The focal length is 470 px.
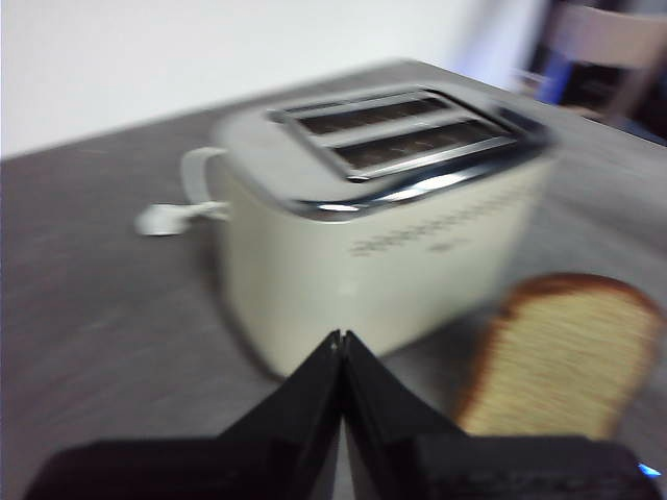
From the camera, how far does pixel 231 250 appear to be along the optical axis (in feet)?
1.211

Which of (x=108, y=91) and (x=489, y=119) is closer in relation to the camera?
(x=489, y=119)

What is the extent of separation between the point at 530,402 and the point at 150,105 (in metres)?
0.682

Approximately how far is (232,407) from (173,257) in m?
0.195

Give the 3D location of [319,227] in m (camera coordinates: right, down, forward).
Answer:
(-0.012, -0.013, 0.268)

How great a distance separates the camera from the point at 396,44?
111.1 centimetres

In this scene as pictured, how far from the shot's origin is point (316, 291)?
11.86 inches

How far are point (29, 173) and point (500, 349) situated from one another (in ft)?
1.965

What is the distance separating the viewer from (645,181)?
2.371 ft

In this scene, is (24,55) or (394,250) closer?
(394,250)

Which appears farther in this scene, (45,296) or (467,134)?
(45,296)

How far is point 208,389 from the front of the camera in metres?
0.375

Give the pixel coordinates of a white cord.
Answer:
[172,214]

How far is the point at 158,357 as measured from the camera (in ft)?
1.296

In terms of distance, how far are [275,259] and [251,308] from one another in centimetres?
8.7

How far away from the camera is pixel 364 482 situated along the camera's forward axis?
9.5 centimetres

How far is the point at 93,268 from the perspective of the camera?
47.4 cm

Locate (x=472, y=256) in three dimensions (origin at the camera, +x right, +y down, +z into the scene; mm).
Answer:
(104, 5, 374)
